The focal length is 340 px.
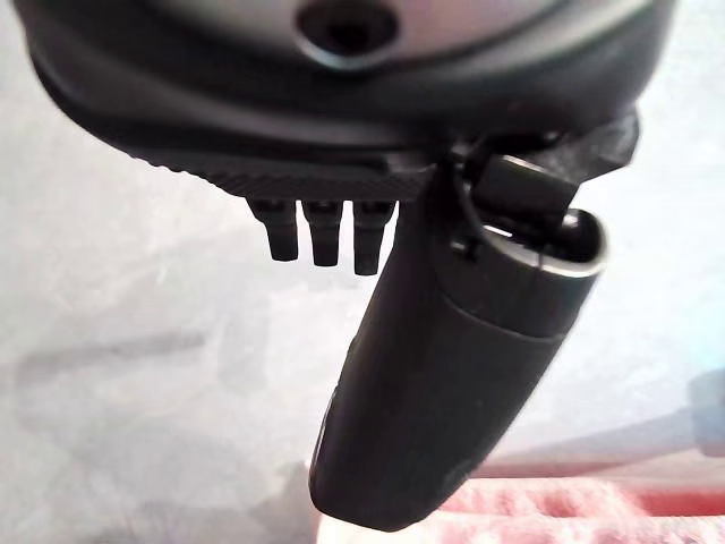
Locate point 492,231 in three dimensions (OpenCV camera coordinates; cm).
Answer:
(2.0, -0.8, 5.3)

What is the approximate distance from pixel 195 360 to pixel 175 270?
0.093m

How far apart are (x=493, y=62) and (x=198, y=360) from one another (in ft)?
1.198

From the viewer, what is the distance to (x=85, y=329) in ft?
1.265

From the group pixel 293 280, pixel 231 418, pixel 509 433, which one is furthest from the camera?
pixel 231 418

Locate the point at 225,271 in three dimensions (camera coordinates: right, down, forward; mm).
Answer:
(-127, -11, 319)

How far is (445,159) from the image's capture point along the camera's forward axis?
52mm

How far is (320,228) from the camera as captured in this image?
161 mm

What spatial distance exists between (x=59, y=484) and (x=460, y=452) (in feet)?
1.937

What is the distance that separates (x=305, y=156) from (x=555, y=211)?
3.9 cm

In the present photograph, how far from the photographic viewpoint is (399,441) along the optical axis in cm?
8.1

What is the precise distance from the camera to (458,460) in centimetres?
7.9

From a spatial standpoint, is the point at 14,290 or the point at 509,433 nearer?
the point at 509,433

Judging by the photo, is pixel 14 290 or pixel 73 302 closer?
pixel 73 302

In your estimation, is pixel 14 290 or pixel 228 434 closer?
pixel 228 434

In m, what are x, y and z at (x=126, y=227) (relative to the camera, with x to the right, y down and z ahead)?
(-0.242, -0.058, 0.351)

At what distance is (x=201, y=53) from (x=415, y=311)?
49 millimetres

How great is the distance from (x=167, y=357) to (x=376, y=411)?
34.4 cm

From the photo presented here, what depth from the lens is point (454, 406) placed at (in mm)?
69

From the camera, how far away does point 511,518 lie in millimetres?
205

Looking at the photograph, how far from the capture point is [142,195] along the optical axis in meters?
0.340

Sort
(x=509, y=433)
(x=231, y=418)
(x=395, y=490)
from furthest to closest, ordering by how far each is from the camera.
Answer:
(x=231, y=418) → (x=509, y=433) → (x=395, y=490)

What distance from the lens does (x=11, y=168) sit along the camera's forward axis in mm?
399
